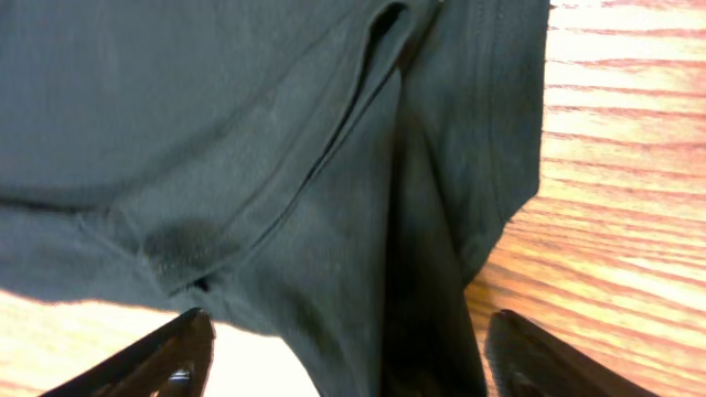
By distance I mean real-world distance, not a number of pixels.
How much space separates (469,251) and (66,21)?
237 millimetres

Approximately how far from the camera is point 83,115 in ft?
0.630

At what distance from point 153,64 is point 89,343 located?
0.594 ft

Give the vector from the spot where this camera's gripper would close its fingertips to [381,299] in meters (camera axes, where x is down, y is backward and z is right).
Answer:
(0.011, -0.066, 0.014)

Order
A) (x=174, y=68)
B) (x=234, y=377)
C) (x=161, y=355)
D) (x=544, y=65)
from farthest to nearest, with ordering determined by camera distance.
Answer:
(x=234, y=377) → (x=174, y=68) → (x=544, y=65) → (x=161, y=355)

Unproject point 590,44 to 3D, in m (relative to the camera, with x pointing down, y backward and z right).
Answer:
(-0.059, -0.137, 0.093)

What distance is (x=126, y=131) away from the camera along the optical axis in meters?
0.187

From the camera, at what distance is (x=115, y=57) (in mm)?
183

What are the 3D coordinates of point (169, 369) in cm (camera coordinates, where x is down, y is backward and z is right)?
(3.6, -7.3, -3.7)

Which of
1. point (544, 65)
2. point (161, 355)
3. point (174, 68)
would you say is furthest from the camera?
point (174, 68)

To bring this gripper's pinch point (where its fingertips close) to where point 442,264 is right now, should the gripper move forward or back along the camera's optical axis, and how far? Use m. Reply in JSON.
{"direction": "forward", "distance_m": 0.059}

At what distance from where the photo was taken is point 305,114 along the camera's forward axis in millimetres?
160

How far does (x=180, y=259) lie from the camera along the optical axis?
0.186 metres

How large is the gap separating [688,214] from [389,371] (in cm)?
13.9

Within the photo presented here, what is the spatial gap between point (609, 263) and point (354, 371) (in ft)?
0.397

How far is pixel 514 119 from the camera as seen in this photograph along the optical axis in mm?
147

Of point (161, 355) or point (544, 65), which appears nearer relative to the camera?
point (161, 355)

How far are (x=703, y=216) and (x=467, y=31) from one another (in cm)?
11.7

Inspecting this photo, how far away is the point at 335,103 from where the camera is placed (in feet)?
0.507

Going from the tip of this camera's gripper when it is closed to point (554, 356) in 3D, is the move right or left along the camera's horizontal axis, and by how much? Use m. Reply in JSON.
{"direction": "right", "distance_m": 0.038}

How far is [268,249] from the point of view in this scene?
0.174m

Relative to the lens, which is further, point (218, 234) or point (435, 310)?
point (218, 234)

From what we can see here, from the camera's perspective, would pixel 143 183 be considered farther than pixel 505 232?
Yes

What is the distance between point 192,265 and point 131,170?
0.061 m

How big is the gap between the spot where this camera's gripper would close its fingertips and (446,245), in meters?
0.073

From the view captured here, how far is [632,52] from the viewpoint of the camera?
0.440 feet

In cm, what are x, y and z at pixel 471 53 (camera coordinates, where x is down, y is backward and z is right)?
(-5.8, -14.5, 4.9)
